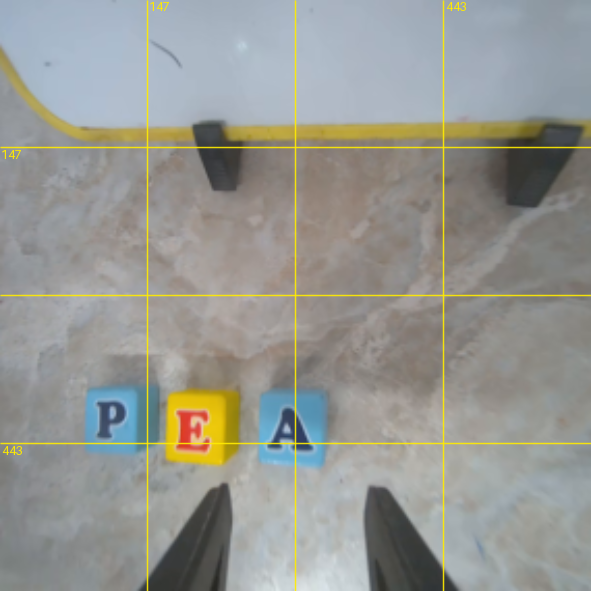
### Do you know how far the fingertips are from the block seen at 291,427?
52 mm

